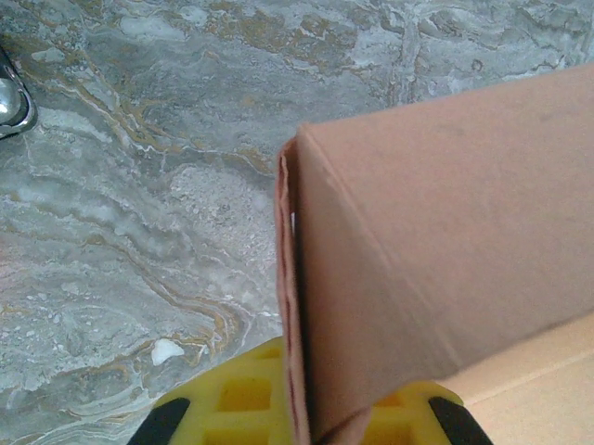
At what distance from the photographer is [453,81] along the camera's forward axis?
344mm

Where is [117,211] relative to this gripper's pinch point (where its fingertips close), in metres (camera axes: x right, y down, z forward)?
(-0.123, -0.042, 0.146)

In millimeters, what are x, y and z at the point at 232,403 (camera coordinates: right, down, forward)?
(-13, 35, 69)

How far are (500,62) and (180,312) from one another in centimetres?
38.3

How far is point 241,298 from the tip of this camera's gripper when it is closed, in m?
0.19

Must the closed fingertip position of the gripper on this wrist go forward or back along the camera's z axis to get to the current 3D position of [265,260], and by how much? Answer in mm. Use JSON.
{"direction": "forward", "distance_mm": 191}

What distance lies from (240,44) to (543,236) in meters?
0.25

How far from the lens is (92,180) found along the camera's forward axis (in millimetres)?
231

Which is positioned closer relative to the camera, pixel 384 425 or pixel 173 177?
pixel 384 425

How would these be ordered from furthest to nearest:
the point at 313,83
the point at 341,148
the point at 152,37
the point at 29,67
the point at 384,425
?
the point at 313,83 → the point at 152,37 → the point at 29,67 → the point at 341,148 → the point at 384,425

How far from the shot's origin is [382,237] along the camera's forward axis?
0.06 meters

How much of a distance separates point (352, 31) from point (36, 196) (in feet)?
0.85

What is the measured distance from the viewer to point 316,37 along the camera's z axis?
284 mm

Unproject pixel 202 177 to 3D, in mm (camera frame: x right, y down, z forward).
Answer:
(-70, -32, 259)

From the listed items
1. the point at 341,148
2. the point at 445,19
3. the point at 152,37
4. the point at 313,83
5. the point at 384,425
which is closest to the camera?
the point at 384,425

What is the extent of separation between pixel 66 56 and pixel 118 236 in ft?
0.38

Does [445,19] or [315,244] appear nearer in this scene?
[315,244]

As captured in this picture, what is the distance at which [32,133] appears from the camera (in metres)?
0.22

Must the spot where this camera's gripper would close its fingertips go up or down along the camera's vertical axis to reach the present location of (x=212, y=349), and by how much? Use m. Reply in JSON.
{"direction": "down", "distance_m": 0.060}

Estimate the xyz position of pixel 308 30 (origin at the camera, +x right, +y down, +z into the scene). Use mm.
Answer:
(5, -150, 281)

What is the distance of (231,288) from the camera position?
0.27 m

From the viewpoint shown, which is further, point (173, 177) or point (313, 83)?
point (313, 83)

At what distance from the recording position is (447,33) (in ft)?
1.10

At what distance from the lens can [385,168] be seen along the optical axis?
0.07m

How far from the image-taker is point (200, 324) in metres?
0.27

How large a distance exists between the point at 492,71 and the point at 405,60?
110 mm
